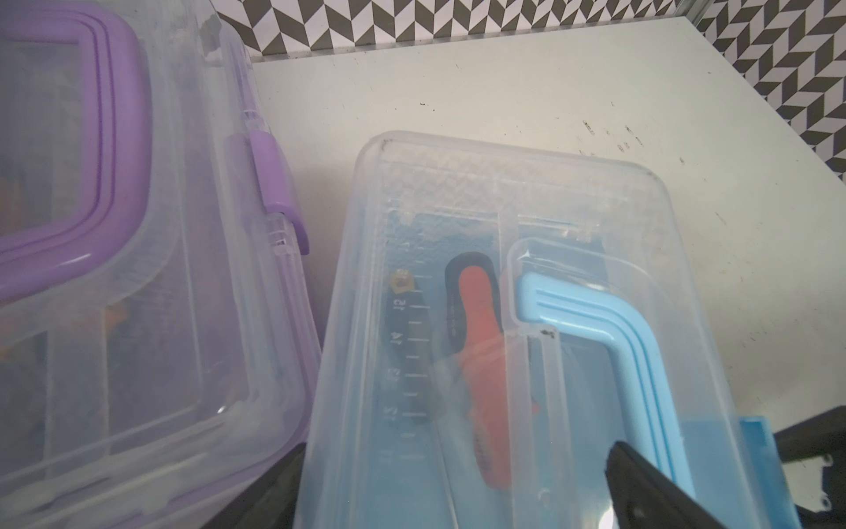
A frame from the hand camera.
What's the end-effector-frame vertical offset between the gripper's line and the purple handle at [113, 52], in centimetres? Round it. Just the number. Count up as positive. 11
How much more forward travel do the fingers need to be level with the purple handle at [113, 52], in centimetres? Round it. Just the number. 9
Where does the purple handle at [113, 52] sit laterally compared with the fingertips, in centimetres? Round it. Just the number. Positive means left. 14
